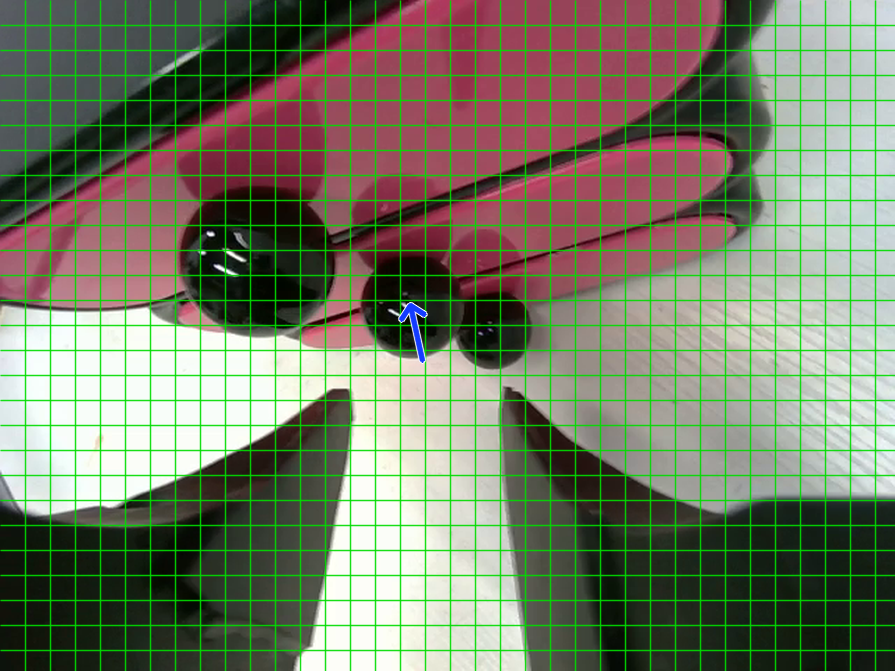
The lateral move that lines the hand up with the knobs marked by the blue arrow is 0.004 m left.
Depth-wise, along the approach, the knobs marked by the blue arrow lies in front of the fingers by 0.021 m.
